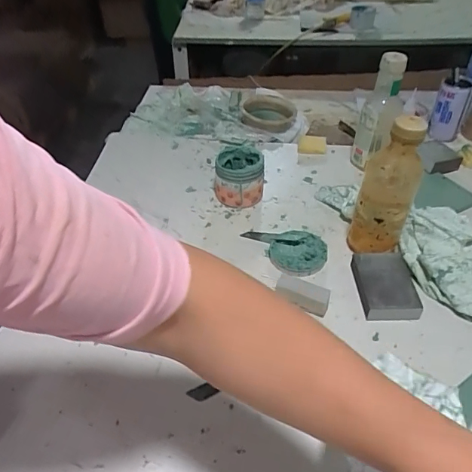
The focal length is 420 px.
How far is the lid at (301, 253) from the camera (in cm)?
62.0
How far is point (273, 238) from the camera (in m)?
0.646
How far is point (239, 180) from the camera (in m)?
0.684
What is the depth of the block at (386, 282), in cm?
57.0
